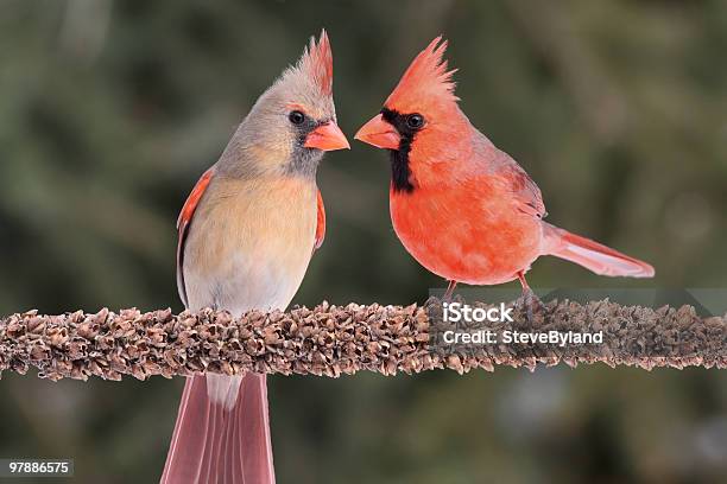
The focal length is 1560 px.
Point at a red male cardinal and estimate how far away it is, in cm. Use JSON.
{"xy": [467, 191], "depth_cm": 74.3}
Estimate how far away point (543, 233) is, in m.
0.763
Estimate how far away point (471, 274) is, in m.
0.733
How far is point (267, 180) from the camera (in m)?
0.747
